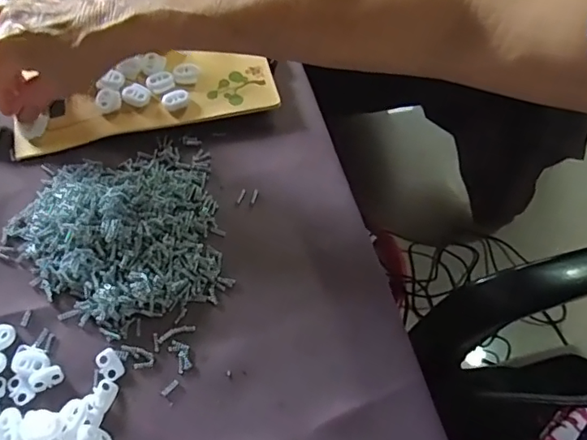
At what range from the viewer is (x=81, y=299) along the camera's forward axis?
0.35 metres

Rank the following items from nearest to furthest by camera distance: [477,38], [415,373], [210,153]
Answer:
[477,38]
[415,373]
[210,153]

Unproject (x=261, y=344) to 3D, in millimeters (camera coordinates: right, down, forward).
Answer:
(-21, 78, 346)

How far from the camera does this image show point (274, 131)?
42.4 centimetres

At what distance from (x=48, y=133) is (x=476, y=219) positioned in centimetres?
78.7

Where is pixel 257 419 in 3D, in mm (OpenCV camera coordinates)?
(-22, 117, 327)

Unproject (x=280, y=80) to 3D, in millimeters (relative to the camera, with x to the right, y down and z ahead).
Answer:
(-11, -115, 434)

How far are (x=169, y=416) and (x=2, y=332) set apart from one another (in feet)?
0.39

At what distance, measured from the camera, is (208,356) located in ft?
1.12

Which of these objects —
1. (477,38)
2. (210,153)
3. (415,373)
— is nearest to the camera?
(477,38)

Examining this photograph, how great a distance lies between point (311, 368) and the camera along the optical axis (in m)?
0.34

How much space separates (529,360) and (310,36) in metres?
0.41

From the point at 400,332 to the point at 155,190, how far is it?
19.0 cm

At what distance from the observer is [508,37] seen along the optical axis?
27.1cm

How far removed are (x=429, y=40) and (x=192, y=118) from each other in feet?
0.65

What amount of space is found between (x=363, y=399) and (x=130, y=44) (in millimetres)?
271

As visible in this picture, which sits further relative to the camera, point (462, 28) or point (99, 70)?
point (99, 70)

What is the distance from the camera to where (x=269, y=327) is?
35.0cm

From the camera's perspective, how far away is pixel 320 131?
42.5 cm

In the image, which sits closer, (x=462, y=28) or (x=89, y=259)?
(x=462, y=28)

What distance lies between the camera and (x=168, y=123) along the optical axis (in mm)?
410

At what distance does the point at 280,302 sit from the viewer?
0.36m
